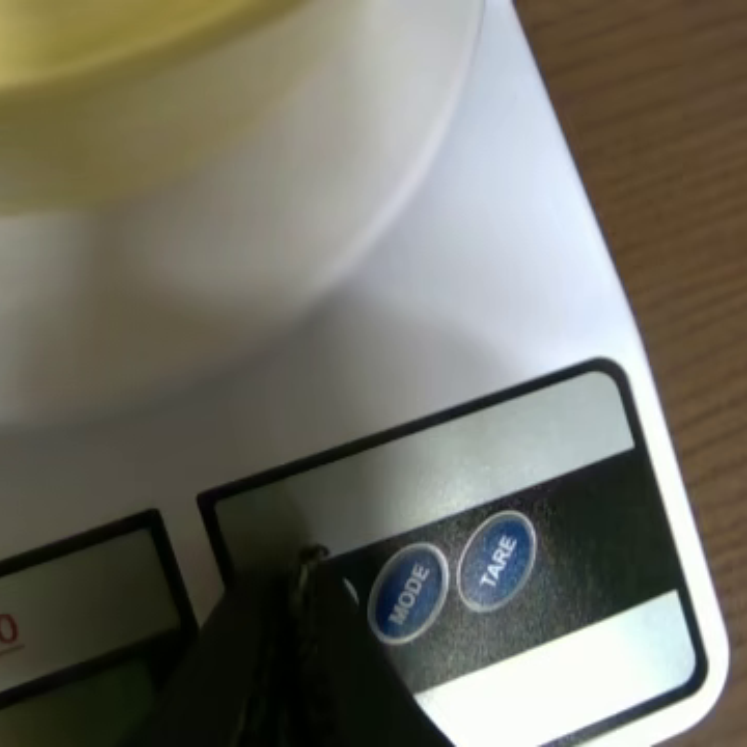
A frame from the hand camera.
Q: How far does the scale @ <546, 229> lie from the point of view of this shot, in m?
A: Approx. 0.105 m.
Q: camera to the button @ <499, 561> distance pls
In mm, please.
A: Approx. 101 mm.
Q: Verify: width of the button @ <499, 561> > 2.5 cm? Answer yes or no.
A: No.
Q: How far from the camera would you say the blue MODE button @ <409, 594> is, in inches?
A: Approx. 3.9 in.
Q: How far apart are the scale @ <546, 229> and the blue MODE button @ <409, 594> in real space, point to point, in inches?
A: Approx. 2.4 in.
